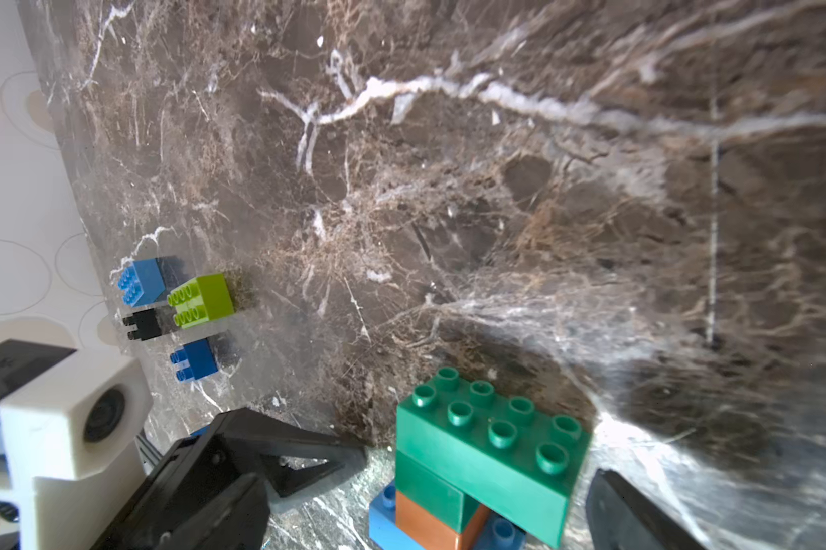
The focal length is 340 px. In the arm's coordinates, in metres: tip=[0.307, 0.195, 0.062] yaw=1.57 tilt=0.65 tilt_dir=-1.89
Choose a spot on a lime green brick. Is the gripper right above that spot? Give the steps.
Lime green brick: pixel (509, 452)
Where the gripper would land: (469, 448)
Offset right in the picture: about 0.012 m
Offset up in the picture: about 0.001 m
Picture right, in the arm's axes = (cos(yaw), sin(yaw)) = (cos(1.57), sin(1.57)) = (0.001, 1.000)
Picture up, in the arm's axes = (-sin(yaw), cos(yaw)) = (-1.000, 0.001)
Move = offset right * picture right + offset up * picture up = 0.012 * (0.001, 1.000) + 0.001 * (-1.000, 0.001) = (-0.001, 0.012) m
Target = tip + move = (0.307, 0.195) + (-0.001, 0.012) = (0.306, 0.207) m
Length of the move = sqrt((-0.001)^2 + 0.012^2) = 0.012 m
Lined up (within 0.02 m)? 0.012 < 0.02, so yes
